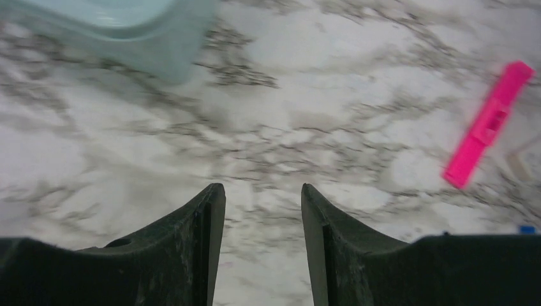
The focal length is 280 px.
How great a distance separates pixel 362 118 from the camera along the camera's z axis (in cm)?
29.1

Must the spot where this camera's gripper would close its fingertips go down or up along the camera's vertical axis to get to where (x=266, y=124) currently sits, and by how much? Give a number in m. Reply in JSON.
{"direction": "up", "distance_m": 0.049}

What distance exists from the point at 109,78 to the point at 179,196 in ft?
0.441

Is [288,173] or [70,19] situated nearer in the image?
[70,19]

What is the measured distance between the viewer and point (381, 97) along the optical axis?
295 millimetres

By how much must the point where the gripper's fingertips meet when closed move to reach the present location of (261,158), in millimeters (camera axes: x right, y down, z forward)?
(-6, -15, 126)

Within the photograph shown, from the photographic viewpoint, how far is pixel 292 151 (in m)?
0.279

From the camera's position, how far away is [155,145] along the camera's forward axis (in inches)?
10.47

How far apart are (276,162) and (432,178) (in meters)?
0.168

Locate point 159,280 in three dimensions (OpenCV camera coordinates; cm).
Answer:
(-2.6, 2.9, 6.4)

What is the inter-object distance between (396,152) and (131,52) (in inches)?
10.74

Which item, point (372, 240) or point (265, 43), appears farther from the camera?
point (265, 43)

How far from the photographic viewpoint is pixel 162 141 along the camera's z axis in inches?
10.52

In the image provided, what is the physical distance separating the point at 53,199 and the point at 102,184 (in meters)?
0.044

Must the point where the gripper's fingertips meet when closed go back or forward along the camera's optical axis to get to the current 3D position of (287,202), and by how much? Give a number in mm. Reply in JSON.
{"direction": "forward", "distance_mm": 125}

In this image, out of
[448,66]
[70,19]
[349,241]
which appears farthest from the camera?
[448,66]

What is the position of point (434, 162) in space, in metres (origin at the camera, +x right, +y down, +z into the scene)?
(0.174, 0.008, 0.294)

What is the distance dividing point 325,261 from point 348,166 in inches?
8.44

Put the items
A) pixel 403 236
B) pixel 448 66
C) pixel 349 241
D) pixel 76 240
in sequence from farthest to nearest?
pixel 448 66, pixel 403 236, pixel 76 240, pixel 349 241

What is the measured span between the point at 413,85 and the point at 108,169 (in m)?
0.325

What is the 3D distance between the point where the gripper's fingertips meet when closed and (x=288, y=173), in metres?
0.129

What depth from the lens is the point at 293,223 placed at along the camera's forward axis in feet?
0.893

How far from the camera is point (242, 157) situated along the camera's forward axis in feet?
0.898

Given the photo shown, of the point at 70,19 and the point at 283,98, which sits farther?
the point at 283,98

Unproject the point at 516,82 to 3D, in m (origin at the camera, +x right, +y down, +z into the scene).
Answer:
(0.270, -0.080, 0.303)

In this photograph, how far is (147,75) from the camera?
273 mm

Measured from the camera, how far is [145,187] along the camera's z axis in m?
0.261
